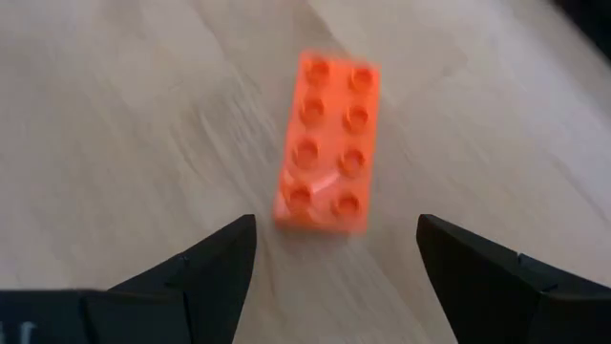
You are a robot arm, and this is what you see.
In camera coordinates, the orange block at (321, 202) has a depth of 10.3 cm.
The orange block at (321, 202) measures 3.1 cm across.
